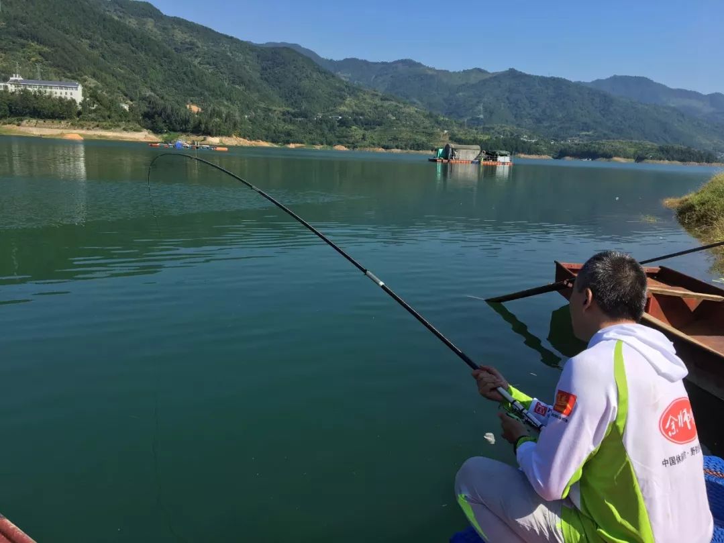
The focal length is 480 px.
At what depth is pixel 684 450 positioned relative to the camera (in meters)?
2.49

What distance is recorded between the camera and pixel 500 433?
6.30 metres

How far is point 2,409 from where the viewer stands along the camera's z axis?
6312 mm

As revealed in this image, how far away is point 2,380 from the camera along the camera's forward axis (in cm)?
700

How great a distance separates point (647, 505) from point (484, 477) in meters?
0.99

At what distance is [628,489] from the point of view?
2452mm

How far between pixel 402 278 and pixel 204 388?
24.5ft

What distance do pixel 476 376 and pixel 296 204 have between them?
26524 millimetres

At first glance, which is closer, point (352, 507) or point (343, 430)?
point (352, 507)

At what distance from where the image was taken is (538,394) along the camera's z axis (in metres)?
7.46

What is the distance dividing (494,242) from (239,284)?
38.4ft

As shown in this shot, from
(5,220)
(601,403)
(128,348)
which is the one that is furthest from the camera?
(5,220)

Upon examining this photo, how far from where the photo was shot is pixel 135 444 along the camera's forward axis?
18.9ft

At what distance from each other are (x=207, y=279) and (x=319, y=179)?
37835 mm

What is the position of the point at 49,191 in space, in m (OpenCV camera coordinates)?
(-17.31, -4.43, 26.78)

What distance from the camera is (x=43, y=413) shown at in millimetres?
6292

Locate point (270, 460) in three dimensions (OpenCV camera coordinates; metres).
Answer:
(-1.05, 2.17, 5.54)

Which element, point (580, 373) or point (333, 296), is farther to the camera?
point (333, 296)

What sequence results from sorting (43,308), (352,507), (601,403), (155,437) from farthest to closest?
1. (43,308)
2. (155,437)
3. (352,507)
4. (601,403)

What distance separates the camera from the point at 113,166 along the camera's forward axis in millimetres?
46110

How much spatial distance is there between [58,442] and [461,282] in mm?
10294

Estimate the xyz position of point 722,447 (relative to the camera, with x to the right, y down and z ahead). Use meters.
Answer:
(4.82, 2.35, 6.45)

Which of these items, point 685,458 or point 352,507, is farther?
point 352,507
